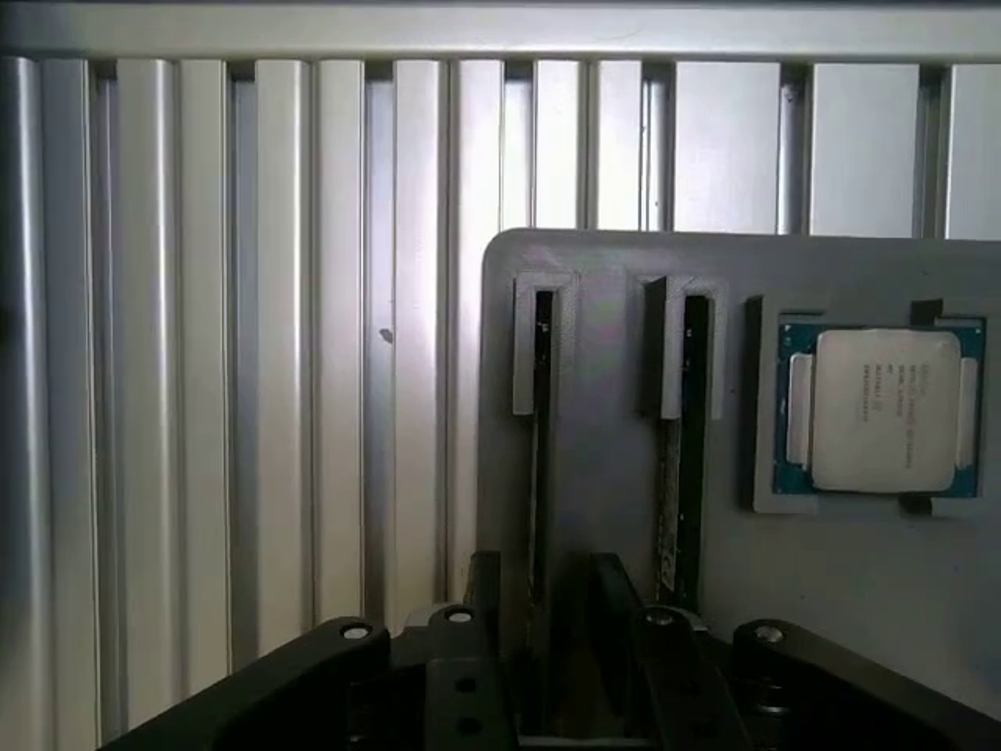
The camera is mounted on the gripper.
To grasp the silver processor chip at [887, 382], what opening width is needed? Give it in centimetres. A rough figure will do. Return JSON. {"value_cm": 4}
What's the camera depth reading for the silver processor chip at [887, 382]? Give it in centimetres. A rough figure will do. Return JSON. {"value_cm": 16}
